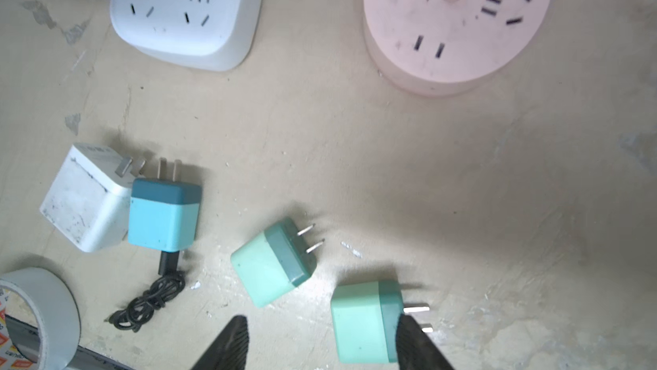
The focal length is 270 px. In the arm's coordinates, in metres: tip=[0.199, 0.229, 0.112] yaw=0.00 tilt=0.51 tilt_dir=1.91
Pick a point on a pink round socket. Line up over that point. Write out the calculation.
Pink round socket: pixel (458, 4)
Going straight down, the gripper lands at: (345, 258)
Error right in the picture ≈ 0.066 m
Error up in the picture ≈ 0.144 m
Picture right, in the arm's axes = (cos(yaw), sin(yaw)) = (cos(0.00), sin(0.00)) = (1.000, 0.000)
Picture up, in the arm's axes = (-sin(yaw), cos(yaw)) = (0.000, 1.000)
Move = error right × picture right + error up × picture up = 0.066 × (1.000, 0.000) + 0.144 × (0.000, 1.000) = (0.066, 0.144) m
Goal = tip + move = (0.199, 0.229) + (0.066, 0.144) = (0.265, 0.373) m
Distance to move = √(0.066² + 0.144²) = 0.158 m
Already lined up (within 0.02 m)? 0.158 ≥ 0.02, so no
